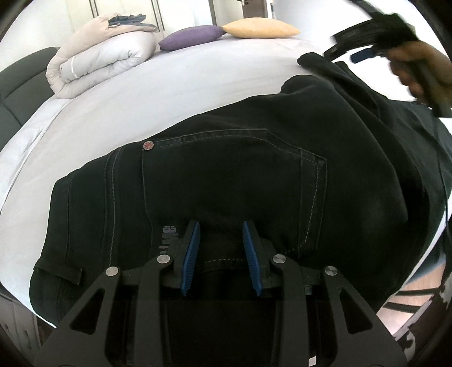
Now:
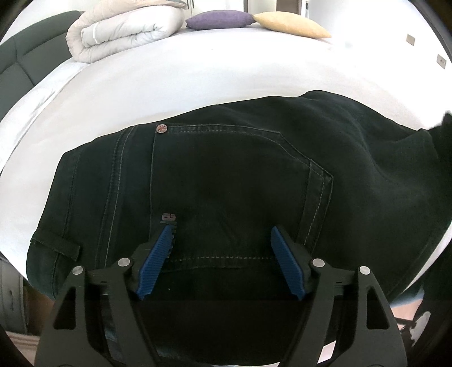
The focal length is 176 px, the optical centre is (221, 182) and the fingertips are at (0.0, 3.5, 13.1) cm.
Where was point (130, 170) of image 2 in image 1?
[123, 189]
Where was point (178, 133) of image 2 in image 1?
[165, 147]
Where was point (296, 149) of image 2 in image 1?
[285, 142]
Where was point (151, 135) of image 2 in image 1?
[139, 154]
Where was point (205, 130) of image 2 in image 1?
[191, 139]
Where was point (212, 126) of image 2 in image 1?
[197, 134]
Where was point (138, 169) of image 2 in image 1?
[131, 187]
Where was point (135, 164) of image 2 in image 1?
[127, 183]
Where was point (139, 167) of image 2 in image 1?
[131, 185]
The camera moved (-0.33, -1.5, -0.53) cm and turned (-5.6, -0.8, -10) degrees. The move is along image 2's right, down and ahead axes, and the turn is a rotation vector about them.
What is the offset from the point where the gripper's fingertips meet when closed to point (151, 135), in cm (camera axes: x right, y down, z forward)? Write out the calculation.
Match in image 1: (139, 154)
Lens distortion: too large to triangulate
Estimated depth ≈ 15.0 cm
Right of the camera ≈ -6.5 cm
Down from the camera ≈ -4.3 cm
From the fingertips = (right, down, depth) − fingertips = (-6.5, -4.3, 15.0) − (0.0, 3.5, 13.1) = (-6.5, -7.8, 1.9) cm
Would the fingertips close on that exact spot? no
